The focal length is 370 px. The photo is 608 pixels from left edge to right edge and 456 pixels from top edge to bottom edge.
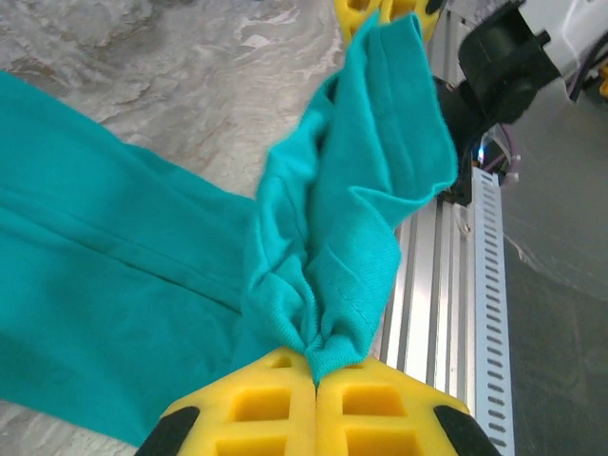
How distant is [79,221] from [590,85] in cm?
80.6

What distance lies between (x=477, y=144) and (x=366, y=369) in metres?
0.481

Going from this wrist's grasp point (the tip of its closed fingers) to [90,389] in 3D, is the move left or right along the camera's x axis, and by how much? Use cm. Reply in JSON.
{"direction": "left", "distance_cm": 13.3}

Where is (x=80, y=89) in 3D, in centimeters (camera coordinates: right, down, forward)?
(-19.9, -12.1, 32.1)

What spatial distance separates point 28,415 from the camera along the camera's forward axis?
0.213 m

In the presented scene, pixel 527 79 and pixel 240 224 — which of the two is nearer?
pixel 240 224

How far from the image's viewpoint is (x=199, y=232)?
0.954 ft

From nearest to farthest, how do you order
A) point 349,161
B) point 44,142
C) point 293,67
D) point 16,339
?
point 349,161, point 16,339, point 44,142, point 293,67

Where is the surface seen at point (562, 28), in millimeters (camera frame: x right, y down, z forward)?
(213, -167, 309)

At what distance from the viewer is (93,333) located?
0.776ft

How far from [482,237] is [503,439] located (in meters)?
0.197

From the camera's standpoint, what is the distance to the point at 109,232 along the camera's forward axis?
0.880 feet

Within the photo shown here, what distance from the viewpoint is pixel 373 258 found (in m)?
0.084

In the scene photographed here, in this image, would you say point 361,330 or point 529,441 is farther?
point 529,441

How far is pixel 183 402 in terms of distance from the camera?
65mm

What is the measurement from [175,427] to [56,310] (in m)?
0.227

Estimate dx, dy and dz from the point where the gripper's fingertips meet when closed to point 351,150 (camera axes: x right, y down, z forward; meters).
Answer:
(0.010, -0.057, 0.011)

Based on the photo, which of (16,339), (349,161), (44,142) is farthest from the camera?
(44,142)

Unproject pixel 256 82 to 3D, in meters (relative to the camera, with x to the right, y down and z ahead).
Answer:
(-0.056, -0.157, 0.398)

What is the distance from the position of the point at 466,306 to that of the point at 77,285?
1.084 feet

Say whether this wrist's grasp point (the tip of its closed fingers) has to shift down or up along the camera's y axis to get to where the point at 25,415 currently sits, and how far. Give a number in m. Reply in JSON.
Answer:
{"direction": "down", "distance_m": 0.073}

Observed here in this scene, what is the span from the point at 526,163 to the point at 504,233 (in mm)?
142

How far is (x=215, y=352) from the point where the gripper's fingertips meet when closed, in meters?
0.185

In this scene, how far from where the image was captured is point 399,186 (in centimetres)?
10.5

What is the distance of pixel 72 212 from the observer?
26.5cm

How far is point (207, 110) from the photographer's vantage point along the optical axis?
0.358 meters

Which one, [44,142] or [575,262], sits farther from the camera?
[575,262]
